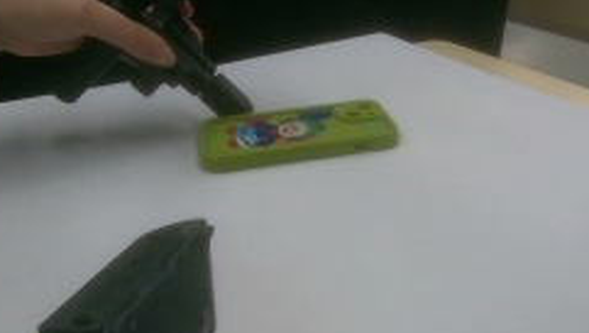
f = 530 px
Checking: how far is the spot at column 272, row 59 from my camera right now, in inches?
24.2 in
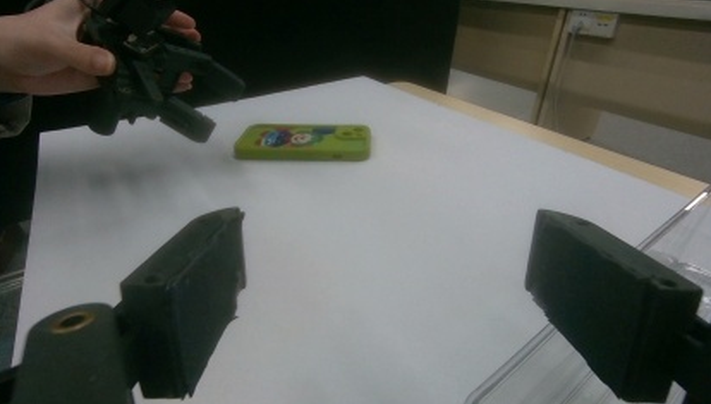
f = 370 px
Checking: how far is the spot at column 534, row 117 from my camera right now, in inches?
69.6 in
